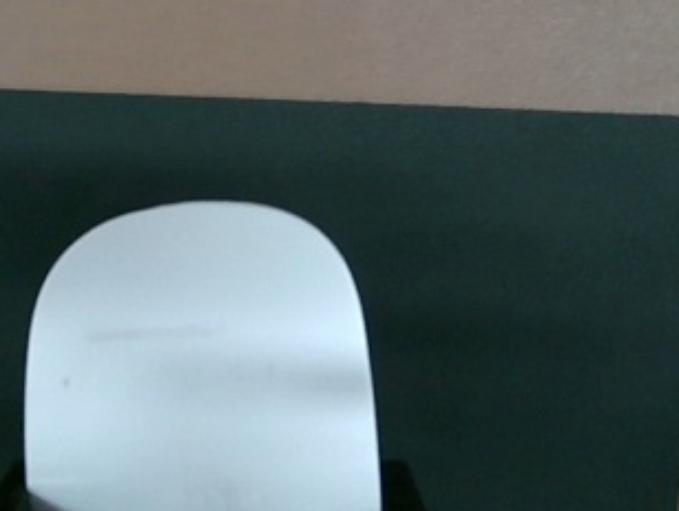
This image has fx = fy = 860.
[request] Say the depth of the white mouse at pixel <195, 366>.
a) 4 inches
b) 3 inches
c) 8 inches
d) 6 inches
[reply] d
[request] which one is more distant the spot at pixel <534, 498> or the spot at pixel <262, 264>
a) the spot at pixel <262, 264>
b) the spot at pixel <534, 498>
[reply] b
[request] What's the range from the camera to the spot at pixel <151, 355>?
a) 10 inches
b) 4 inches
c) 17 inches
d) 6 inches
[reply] d
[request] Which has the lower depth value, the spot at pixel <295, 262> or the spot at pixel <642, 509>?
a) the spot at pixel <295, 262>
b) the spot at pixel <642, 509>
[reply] a
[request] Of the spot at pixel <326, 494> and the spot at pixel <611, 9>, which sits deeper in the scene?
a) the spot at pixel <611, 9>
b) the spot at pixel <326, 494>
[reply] a
